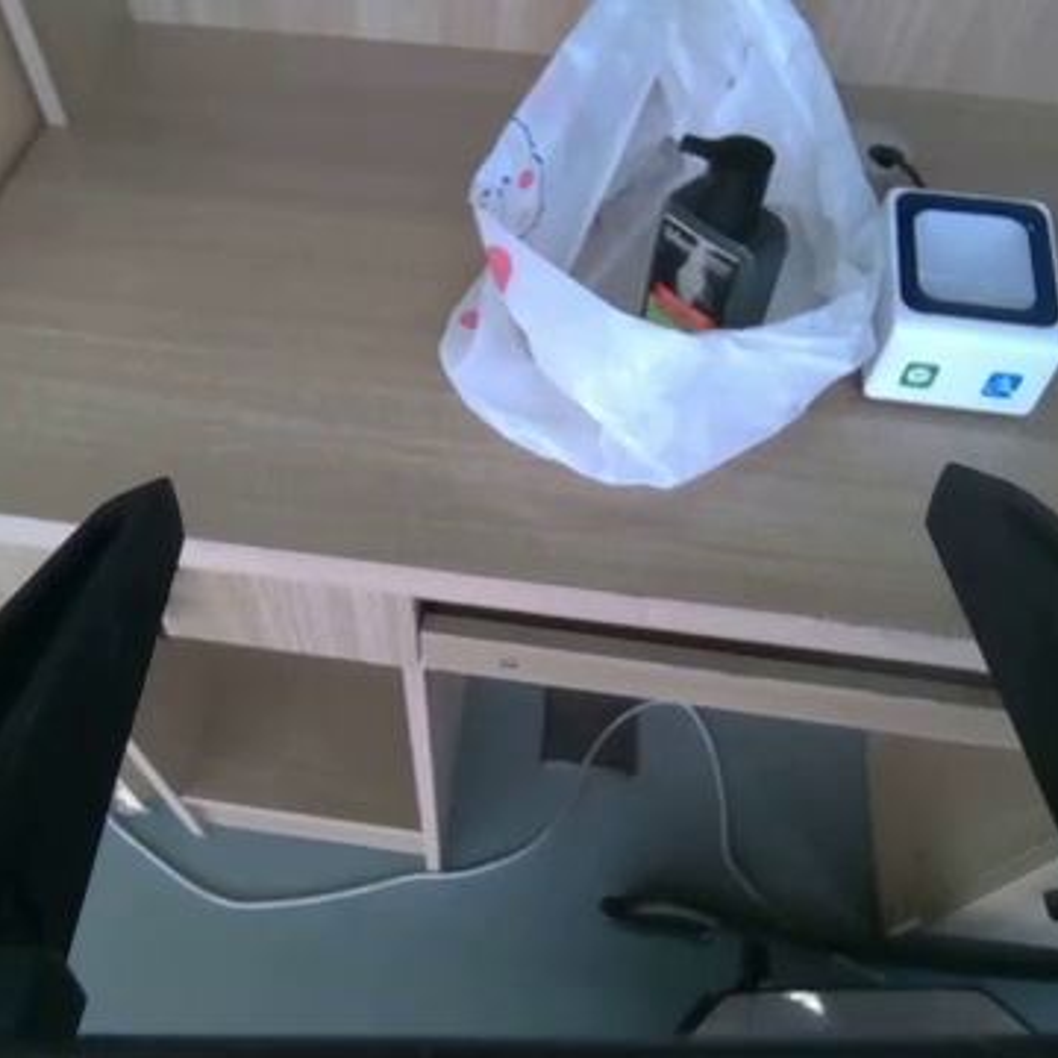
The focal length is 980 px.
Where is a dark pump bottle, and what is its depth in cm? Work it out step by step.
Location: (718, 251)
Endpoints: (663, 220), (786, 251)
Apparent span = √((786 - 663)² + (251 - 220)²) = 127 px
Real span ≈ 6.3 cm
Depth = focal length · real span / apparent span = 980 · 6.3 / 127 = 48.6 cm
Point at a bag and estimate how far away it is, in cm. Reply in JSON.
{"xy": [627, 398], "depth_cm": 46.4}
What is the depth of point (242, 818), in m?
1.071
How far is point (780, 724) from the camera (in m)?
1.212
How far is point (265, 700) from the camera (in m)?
1.091
